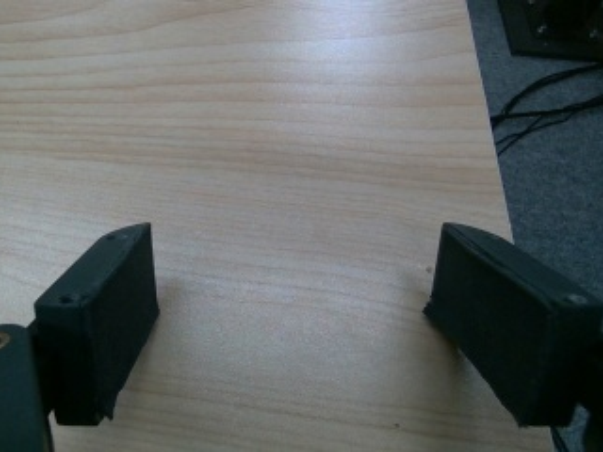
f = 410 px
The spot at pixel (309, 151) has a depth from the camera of 5 inches.
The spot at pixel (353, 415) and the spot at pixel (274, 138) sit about 3 inches from each other.
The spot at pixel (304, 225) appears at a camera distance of 5 inches.
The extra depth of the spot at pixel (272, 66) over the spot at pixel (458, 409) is 2 inches.
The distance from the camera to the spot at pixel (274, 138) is 5 inches.
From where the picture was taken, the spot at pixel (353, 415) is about 4 inches away.
